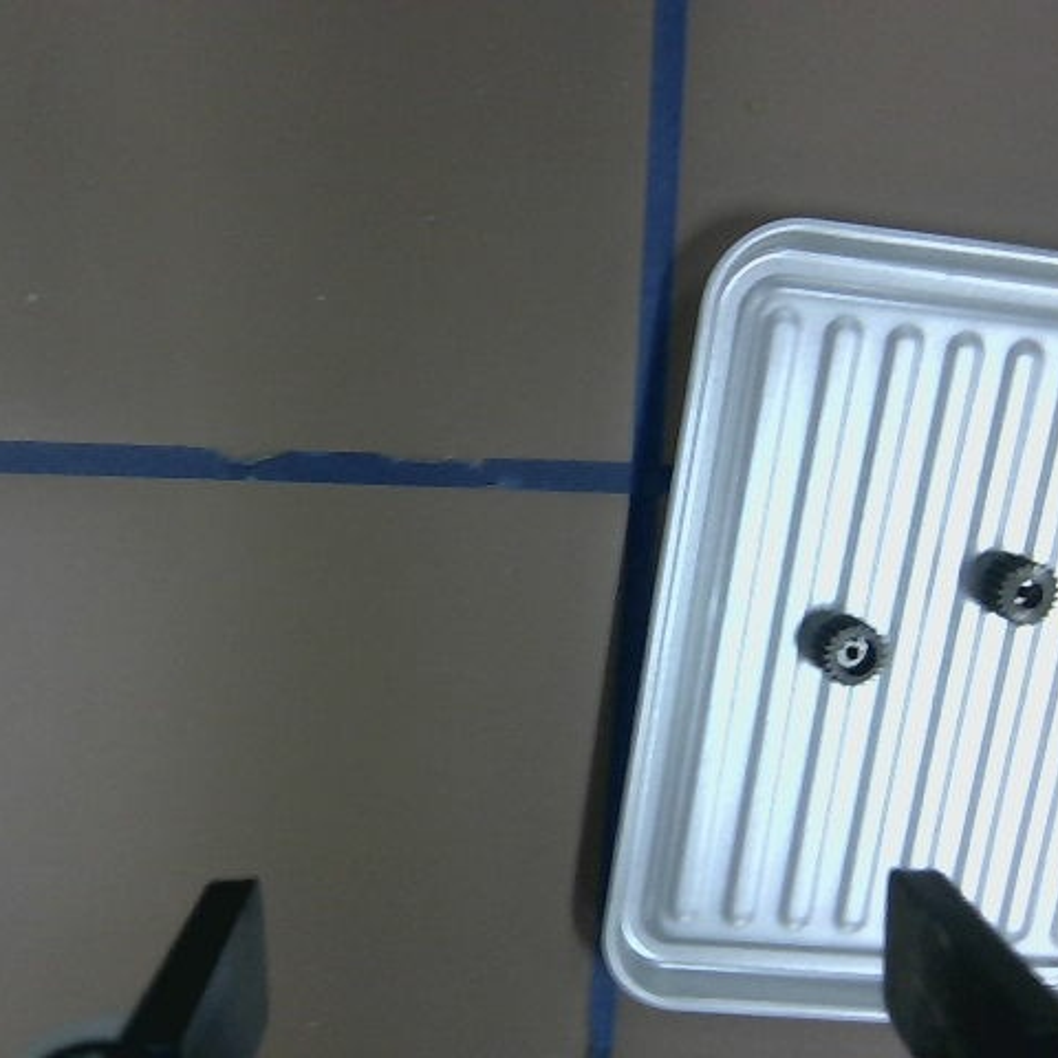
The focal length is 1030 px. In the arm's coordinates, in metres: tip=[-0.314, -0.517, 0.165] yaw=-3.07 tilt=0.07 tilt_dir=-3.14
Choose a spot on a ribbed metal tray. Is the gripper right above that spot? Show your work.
Ribbed metal tray: at (915, 406)
Going straight down, the gripper lands at: (490, 646)
Error right in the image ≈ 0.137 m
Error up in the image ≈ 0.073 m
Image right, in the arm's axes = (cos(yaw), sin(yaw)) = (cos(-3.07), sin(-3.07)) = (-0.997, -0.072)
Image up, in the arm's axes = (-sin(yaw), cos(yaw)) = (0.072, -0.997)
Move = error right × image right + error up × image up = 0.137 × (-0.997, -0.072) + 0.073 × (0.072, -0.997) = (-0.131, -0.083) m
New position = tip + move = (-0.314, -0.517) + (-0.131, -0.083) = (-0.445, -0.600) m
Length of the move = √((-0.131)² + (-0.083)²) = 0.155 m
Lined up (within 0.02 m)? 0.155 ≥ 0.02, so no
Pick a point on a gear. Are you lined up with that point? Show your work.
Gear: at (1012, 585)
Going straight down, the gripper lands at: (490, 646)
Error right in the image ≈ 0.166 m
Error up in the image ≈ 0.016 m
Image right, in the arm's axes = (cos(yaw), sin(yaw)) = (cos(-3.07), sin(-3.07)) = (-0.997, -0.072)
Image up, in the arm's axes = (-sin(yaw), cos(yaw)) = (0.072, -0.997)
Move = error right × image right + error up × image up = 0.166 × (-0.997, -0.072) + 0.016 × (0.072, -0.997) = (-0.164, -0.028) m
New position = tip + move = (-0.314, -0.517) + (-0.164, -0.028) = (-0.478, -0.545) m
Length of the move = √((-0.164)² + (-0.028)²) = 0.166 m
Lined up (within 0.02 m)? 0.166 ≥ 0.02, so no
